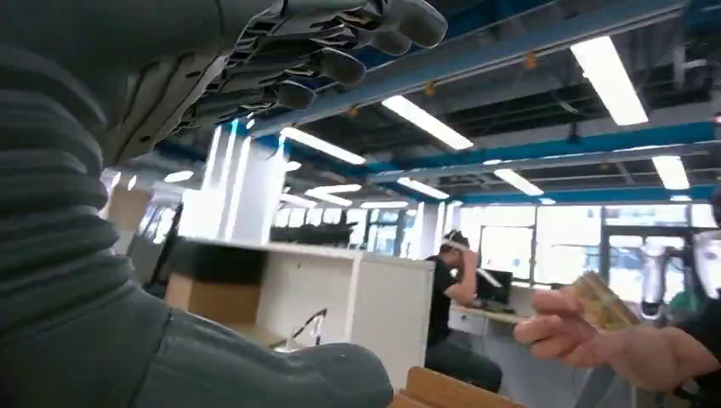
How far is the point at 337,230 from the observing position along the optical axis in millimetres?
831
